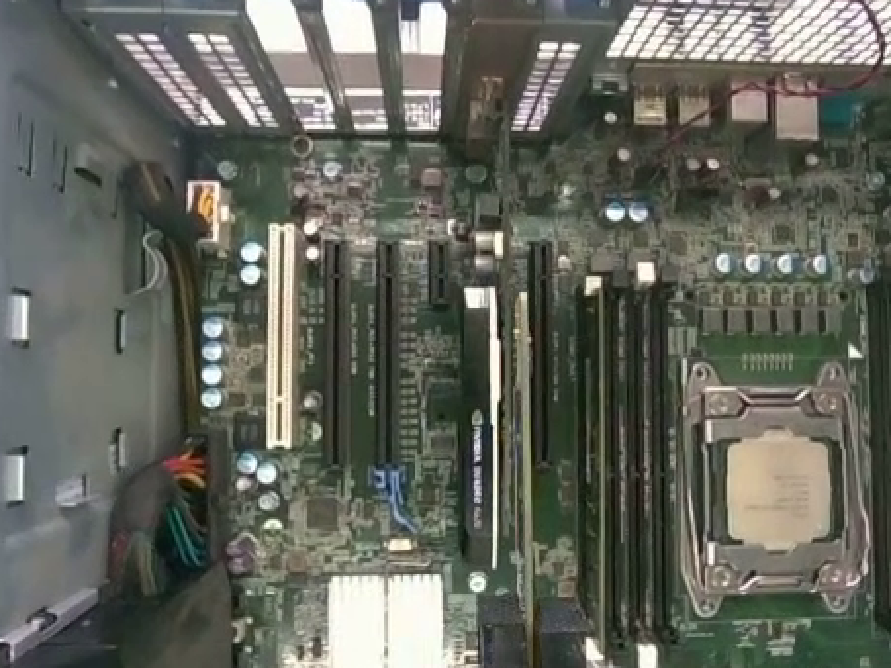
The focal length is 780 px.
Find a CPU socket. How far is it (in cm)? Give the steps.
Pixel: (774, 508)
Opposite edges: (769, 386), (775, 592)
Span in the image = sqrt((775 - 769)^2 + (592 - 386)^2) = 206 px
Actual span ≈ 8.3 cm
Depth = focal length * actual span / span in the image = 780 * 8.3 / 206 = 31.4 cm
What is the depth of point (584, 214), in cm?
32.0
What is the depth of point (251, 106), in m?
0.279
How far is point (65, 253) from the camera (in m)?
0.212
